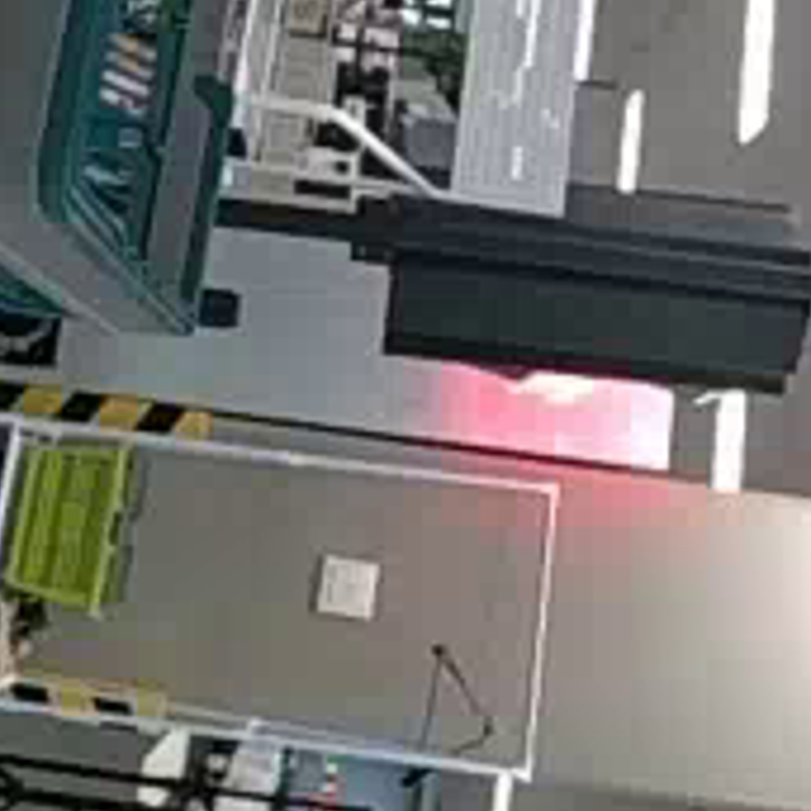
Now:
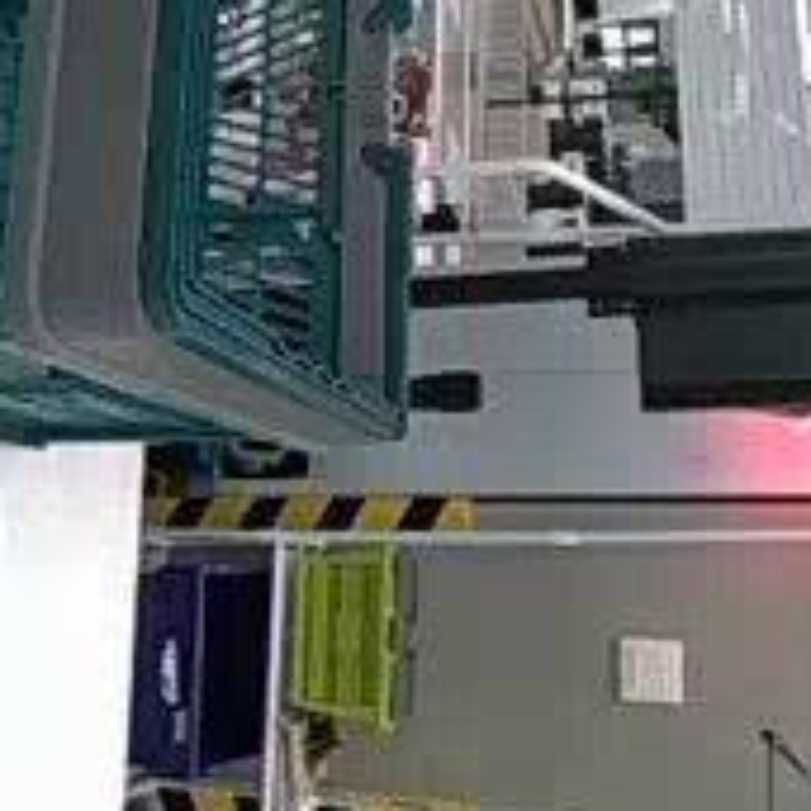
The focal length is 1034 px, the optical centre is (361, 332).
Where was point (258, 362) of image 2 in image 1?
[106, 252]
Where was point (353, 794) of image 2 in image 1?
[51, 675]
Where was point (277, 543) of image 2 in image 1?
[14, 427]
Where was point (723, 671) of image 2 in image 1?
[410, 593]
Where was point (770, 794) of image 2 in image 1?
[431, 701]
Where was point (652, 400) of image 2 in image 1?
[392, 345]
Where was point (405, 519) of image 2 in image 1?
[143, 421]
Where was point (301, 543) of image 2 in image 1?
[37, 430]
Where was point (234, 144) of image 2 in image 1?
hidden
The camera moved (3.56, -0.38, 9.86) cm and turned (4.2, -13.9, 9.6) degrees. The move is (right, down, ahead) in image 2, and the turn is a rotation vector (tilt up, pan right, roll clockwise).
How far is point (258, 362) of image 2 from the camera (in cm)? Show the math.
Match in image 1: (106, 252)
Lens distortion: small
Corrected for the turn = (106, 252) rotated by (-4.2, 13.9, -9.6) degrees = (358, 351)
Disparity in x = 358 − 258 = 100 px
Pixels from centre = 358 − 361 = -3 px
Depth = (focal length × move right − pixels from centre × move ahead) ÷ disparity = (1034 × 3.56 − (-3) × 9.86) ÷ 100 = (3681.04 − (-29.58)) ÷ 100 = 3710.62 ÷ 100 = 37.1 cm
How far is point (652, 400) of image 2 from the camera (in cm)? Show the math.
Match in image 1: (392, 345)
Lens distortion: small
Corrected for the turn = (392, 345) rotated by (-4.2, 13.9, -9.6) degrees = (658, 396)
Disparity in x = 658 − 652 = 6 px, too small to triangulate
Estimated depth ≈ 162.7 cm
